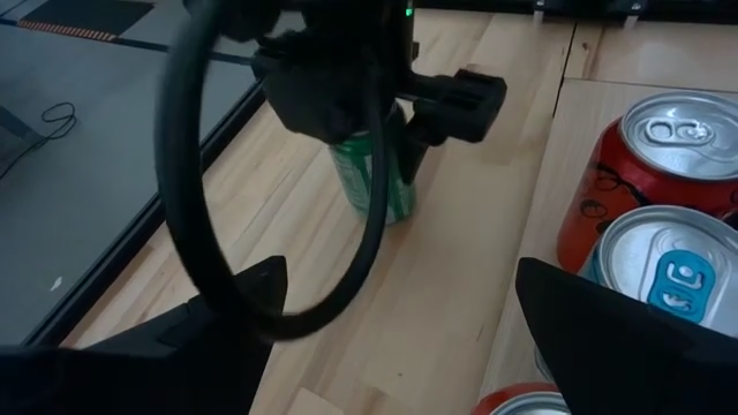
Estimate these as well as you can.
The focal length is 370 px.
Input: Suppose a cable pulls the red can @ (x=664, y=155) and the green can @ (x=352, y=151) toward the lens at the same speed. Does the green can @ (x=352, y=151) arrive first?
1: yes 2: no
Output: 2
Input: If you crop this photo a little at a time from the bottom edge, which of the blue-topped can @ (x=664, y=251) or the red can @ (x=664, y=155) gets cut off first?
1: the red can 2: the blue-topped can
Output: 2
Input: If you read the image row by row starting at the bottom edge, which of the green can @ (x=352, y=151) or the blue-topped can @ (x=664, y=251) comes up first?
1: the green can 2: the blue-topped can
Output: 2
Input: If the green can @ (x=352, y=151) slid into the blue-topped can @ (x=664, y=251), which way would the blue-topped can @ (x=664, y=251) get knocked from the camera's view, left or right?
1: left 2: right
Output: 2
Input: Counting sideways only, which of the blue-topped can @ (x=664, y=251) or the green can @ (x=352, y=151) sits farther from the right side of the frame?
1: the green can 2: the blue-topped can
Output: 1
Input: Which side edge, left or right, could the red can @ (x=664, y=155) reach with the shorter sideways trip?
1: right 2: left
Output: 1
